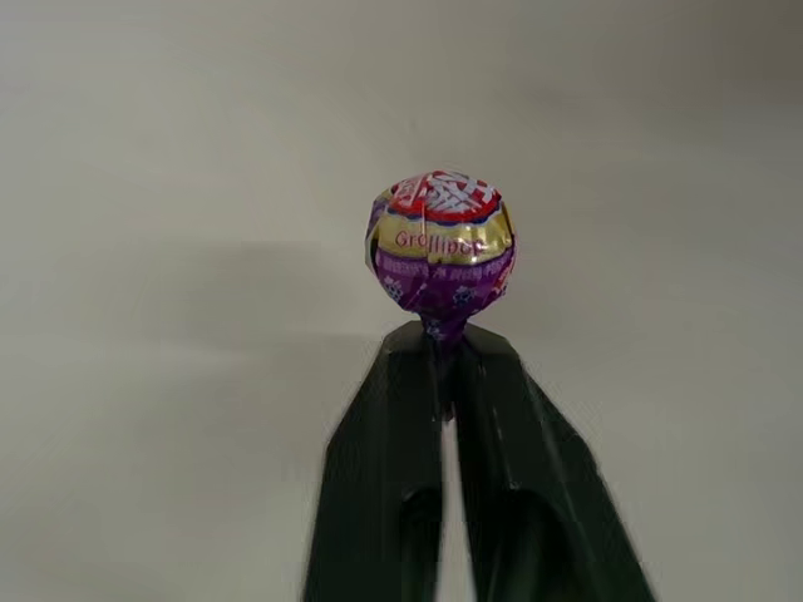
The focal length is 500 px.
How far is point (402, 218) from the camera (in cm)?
8.4
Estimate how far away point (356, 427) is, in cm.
6.9
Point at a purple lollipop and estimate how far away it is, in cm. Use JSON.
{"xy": [439, 246], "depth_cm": 8.1}
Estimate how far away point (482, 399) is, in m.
0.07
